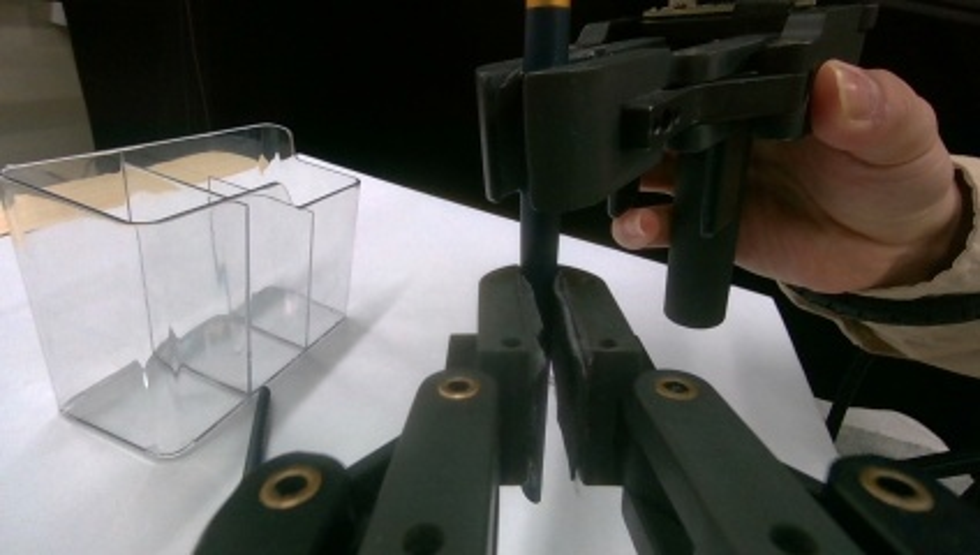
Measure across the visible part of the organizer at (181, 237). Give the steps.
Real span ≈ 12.1 cm
Opposite edges: (171, 141), (218, 422)
Span in pixels = √((218 - 171)² + (422 - 141)²) = 285 px
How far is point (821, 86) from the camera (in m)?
0.12
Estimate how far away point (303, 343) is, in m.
0.26
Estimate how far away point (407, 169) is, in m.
1.00
